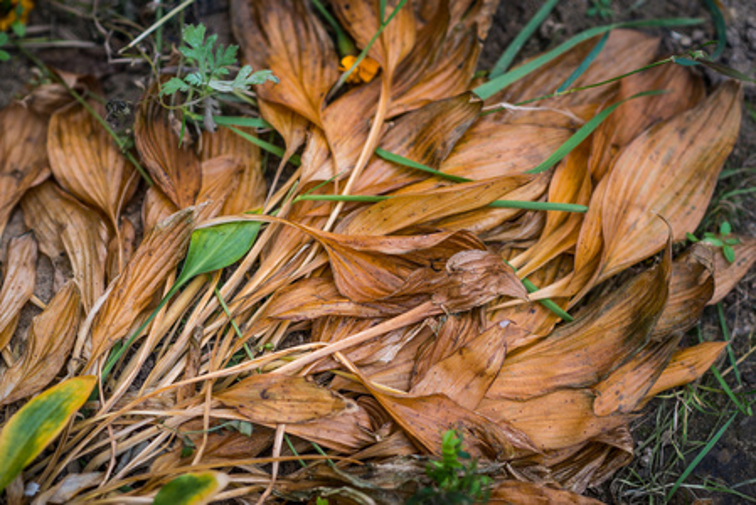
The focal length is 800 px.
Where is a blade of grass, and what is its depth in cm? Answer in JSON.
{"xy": [497, 202], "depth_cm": 50.5}
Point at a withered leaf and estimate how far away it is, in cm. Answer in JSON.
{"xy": [588, 340], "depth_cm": 48.6}
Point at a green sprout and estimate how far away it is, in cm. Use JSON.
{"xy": [211, 73], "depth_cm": 47.7}
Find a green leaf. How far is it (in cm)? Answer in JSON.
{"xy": [566, 47], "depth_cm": 54.9}
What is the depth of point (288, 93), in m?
0.52
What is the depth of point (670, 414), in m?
0.51
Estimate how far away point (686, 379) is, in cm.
49.4
